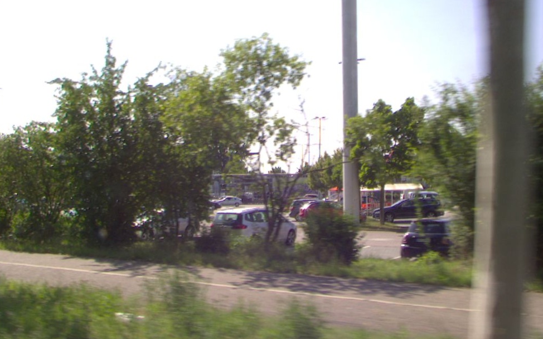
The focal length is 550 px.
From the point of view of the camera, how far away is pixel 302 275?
10.0 metres

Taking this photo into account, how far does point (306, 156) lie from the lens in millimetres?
13052

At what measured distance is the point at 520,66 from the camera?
299cm

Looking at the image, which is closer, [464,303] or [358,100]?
[464,303]

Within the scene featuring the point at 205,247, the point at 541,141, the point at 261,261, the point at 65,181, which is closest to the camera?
the point at 541,141

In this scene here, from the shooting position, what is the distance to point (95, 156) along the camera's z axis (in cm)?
1561

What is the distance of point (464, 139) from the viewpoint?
10.2 m

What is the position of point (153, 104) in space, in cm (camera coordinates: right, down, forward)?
(-292, -153, 1357)

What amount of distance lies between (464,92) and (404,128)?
20.1 meters

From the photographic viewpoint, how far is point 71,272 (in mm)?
10567

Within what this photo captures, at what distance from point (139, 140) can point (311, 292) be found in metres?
9.56

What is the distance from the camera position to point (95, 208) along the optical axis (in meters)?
15.9

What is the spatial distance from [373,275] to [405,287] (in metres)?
1.08

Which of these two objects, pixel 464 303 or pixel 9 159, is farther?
pixel 9 159

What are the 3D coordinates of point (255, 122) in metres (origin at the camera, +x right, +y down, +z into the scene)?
(-0.42, -1.18, 14.62)

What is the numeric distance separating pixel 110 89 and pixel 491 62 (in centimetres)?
1365

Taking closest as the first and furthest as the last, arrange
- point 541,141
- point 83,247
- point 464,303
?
point 541,141 → point 464,303 → point 83,247

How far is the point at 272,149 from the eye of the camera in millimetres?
14482

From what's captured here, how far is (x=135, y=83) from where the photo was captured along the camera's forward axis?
15840mm

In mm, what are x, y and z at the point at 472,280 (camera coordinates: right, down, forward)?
(3297, 1752, 8918)

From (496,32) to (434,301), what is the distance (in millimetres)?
5350

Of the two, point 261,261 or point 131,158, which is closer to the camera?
point 261,261

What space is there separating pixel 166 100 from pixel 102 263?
170 inches
